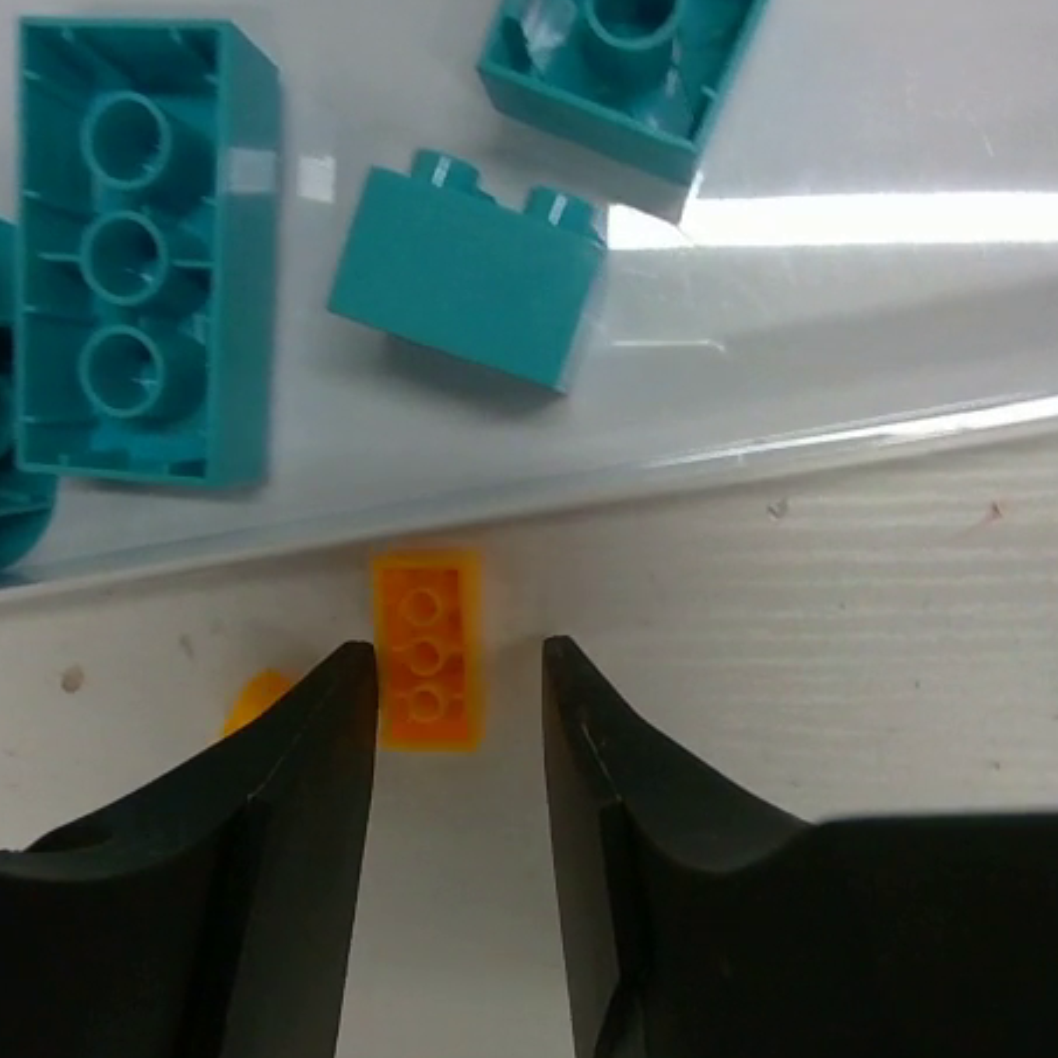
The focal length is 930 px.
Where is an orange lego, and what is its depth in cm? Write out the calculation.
Position in the image: (426, 592)
Edge pixels: (424, 551), (435, 747)
Apparent size = sqrt((435 - 424)**2 + (747 - 551)**2) = 196 px
Physical size ~ 3.2 cm
Depth = focal length * physical size / apparent size = 930 * 3.2 / 196 = 15.2 cm
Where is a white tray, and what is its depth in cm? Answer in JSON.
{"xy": [956, 227], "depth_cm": 13.5}
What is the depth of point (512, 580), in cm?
15.5
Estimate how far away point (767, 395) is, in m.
0.14
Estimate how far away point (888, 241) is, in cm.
13.6
